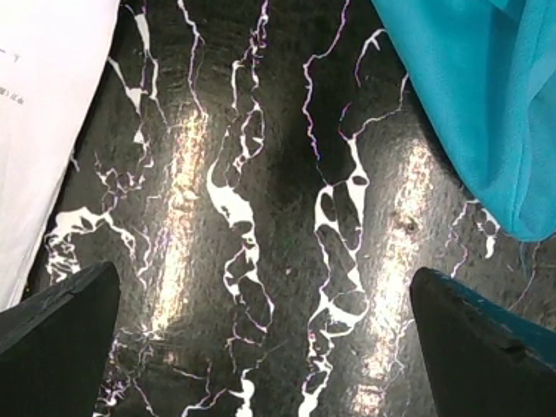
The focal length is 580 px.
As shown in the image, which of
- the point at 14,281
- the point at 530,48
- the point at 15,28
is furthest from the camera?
the point at 14,281

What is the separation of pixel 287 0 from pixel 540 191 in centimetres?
14.3

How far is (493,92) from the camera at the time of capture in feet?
0.80

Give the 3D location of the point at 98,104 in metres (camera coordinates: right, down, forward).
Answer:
(-0.088, -0.051, 0.280)

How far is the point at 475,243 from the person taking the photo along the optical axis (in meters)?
0.28

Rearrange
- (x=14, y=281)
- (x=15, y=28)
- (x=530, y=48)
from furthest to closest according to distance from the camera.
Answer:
(x=14, y=281), (x=15, y=28), (x=530, y=48)

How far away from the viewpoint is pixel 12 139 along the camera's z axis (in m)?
0.28

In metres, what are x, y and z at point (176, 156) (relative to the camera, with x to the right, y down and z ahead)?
(-0.050, -0.026, 0.282)

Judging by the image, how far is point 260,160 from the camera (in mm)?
280

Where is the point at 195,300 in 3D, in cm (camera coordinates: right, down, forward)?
(-4.2, 4.7, 29.5)

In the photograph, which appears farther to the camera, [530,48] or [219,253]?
[219,253]

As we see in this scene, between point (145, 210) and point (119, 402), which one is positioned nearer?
point (145, 210)

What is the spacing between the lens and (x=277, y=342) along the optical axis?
0.30m

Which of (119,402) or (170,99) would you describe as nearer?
(170,99)

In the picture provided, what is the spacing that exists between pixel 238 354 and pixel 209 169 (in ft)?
0.32

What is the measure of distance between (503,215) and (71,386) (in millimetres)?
202

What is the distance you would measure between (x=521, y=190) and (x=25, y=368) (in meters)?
0.22

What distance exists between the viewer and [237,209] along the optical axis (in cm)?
28.5

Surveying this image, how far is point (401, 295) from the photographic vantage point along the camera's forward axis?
287 millimetres

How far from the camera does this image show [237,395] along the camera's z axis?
11.94 inches

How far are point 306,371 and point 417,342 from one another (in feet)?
0.19

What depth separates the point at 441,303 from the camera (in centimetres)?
12.8

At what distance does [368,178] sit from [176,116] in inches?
3.83
